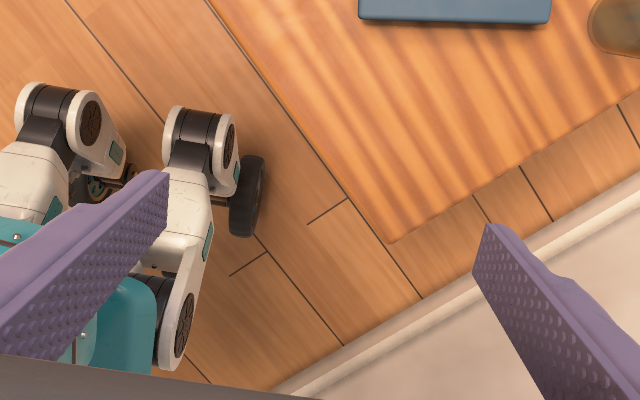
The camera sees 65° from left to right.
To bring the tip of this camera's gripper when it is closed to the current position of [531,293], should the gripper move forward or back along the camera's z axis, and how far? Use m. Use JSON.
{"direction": "back", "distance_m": 0.051}

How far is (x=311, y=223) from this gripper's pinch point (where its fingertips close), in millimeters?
1198

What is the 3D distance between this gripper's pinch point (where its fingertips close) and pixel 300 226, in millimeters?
1203

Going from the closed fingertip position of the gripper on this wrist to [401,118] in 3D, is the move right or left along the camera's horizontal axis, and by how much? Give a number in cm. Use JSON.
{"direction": "right", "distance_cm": 8.8}

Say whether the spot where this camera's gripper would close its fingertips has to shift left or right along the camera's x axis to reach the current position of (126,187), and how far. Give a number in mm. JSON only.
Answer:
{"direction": "left", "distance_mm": 71}

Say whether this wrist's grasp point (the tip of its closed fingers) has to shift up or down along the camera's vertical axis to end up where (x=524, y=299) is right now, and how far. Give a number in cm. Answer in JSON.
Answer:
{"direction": "down", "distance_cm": 2.2}

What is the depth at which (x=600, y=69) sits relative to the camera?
53.9 centimetres

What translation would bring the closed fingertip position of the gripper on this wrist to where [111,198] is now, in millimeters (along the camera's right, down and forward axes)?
(-71, -11, -42)

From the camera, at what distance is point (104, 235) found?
0.143m

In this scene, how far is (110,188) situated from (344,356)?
808 millimetres

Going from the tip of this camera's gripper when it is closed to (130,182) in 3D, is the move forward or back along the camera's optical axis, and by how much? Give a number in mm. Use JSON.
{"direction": "back", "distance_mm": 24}

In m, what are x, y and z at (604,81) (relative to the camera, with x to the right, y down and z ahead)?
(0.306, -0.128, 0.543)

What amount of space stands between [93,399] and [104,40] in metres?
1.366

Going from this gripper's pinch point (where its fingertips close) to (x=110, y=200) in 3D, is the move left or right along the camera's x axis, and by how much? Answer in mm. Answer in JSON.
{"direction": "left", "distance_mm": 70}

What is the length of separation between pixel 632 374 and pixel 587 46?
50.8 centimetres

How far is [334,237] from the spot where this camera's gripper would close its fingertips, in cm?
121.3

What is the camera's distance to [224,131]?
89.0 cm

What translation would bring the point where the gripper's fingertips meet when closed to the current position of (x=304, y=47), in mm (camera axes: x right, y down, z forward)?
(-19, -173, 330)

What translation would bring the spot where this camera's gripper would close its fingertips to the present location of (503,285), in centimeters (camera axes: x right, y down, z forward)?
(6.3, 2.0, -2.9)

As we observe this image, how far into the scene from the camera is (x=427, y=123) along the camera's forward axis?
561 millimetres
